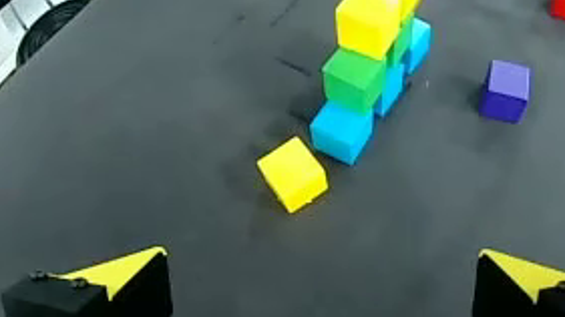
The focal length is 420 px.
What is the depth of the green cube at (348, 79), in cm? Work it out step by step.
Actual size ≈ 3.6 cm
Opposite edges: (322, 70), (379, 90)
Apparent size = √((379 - 322)² + (90 - 70)²) = 60 px
Depth = focal length · actual size / apparent size = 420 · 3.6 / 60 = 25.2 cm
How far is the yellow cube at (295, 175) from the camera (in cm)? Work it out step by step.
Actual size ≈ 3.7 cm
Opposite edges: (277, 149), (311, 199)
Apparent size = √((311 - 277)² + (199 - 149)²) = 60 px
Depth = focal length · actual size / apparent size = 420 · 3.7 / 60 = 25.9 cm
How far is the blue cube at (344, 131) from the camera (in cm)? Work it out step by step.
Actual size ≈ 3.6 cm
Opposite edges: (315, 118), (367, 141)
Apparent size = √((367 - 315)² + (141 - 118)²) = 57 px
Depth = focal length · actual size / apparent size = 420 · 3.6 / 57 = 26.5 cm
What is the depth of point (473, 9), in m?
0.360
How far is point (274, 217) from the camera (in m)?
0.264
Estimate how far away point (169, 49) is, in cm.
36.1
